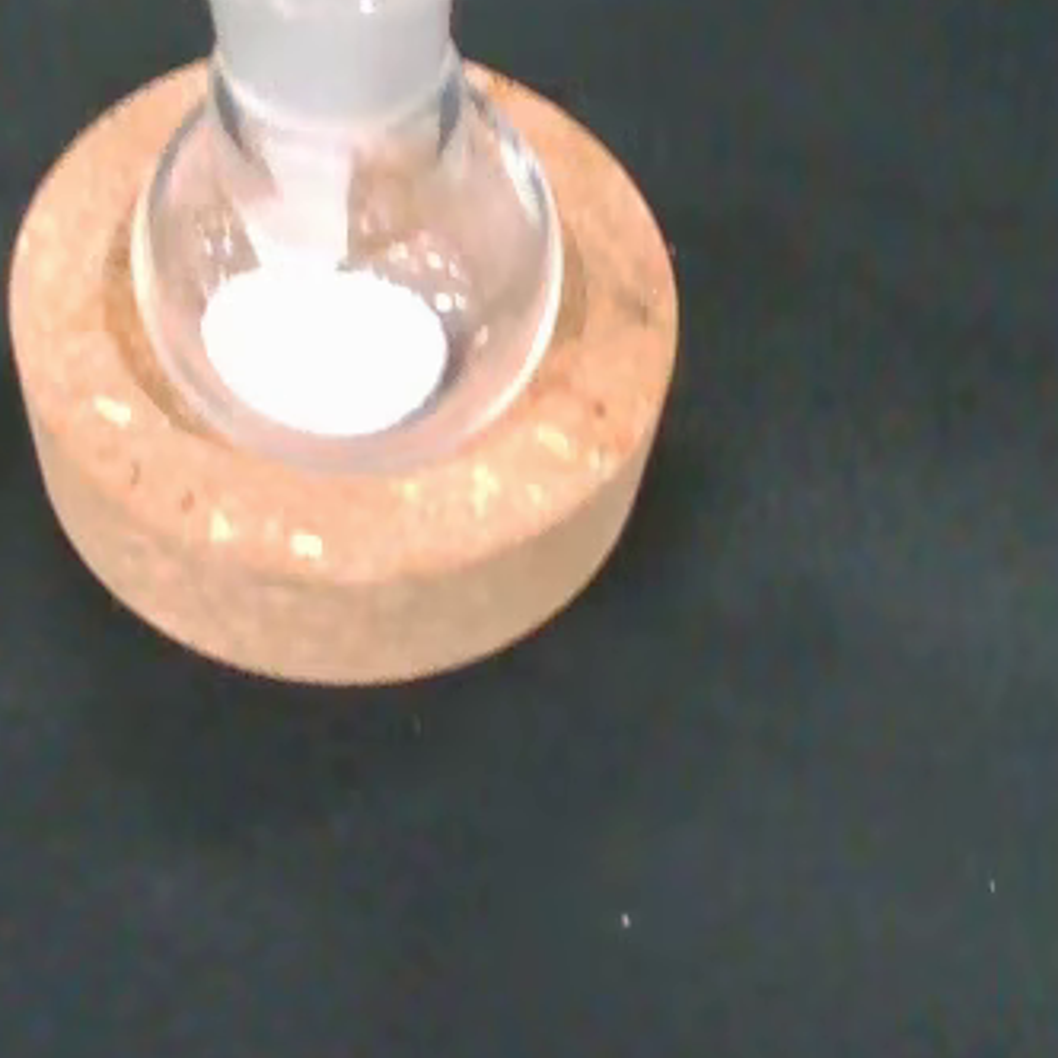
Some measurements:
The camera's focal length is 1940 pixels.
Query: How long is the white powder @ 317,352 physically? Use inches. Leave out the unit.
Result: 1.1
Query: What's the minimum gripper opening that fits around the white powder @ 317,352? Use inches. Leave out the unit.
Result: 0.7
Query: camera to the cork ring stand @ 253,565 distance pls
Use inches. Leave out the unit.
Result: 8.4
